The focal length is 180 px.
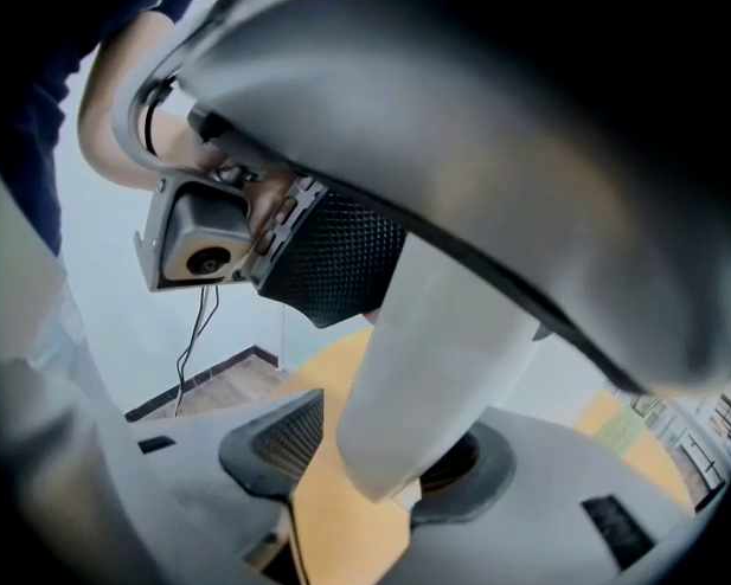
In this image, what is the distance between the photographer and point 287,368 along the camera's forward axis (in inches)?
40.11

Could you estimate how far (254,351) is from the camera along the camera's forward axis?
1089 millimetres

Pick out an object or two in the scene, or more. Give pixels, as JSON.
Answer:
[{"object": "handle", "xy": [448, 360]}]

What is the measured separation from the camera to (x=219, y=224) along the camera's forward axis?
0.284ft

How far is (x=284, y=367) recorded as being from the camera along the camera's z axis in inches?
40.21

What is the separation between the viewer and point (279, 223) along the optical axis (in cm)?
11.2

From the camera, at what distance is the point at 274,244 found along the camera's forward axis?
115 mm
